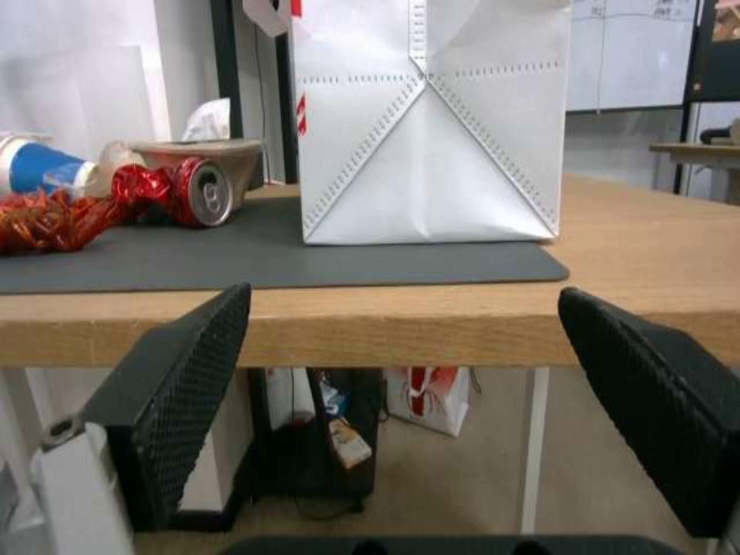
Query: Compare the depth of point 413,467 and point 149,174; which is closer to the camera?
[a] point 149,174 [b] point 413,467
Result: a
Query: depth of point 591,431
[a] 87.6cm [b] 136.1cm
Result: b
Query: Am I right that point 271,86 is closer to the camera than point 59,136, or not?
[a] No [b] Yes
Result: a
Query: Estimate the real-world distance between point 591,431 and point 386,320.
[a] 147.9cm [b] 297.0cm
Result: a
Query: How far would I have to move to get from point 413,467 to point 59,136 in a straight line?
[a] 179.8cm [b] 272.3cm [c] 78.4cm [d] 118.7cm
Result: d
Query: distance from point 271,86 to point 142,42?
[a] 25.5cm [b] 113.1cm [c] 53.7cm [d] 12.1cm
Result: c
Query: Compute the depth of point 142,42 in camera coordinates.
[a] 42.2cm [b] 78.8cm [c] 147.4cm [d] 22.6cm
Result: b
